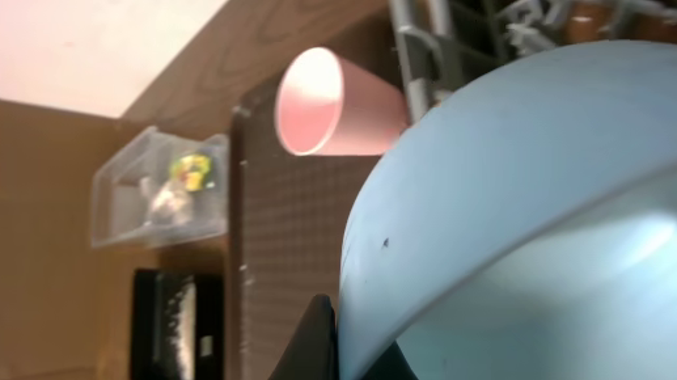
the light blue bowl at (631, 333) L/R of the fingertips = right
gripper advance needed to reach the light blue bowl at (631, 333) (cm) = 2.8
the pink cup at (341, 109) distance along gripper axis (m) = 0.198
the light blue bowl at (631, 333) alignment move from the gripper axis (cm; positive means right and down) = (9.4, 3.0)
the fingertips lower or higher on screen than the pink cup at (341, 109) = lower
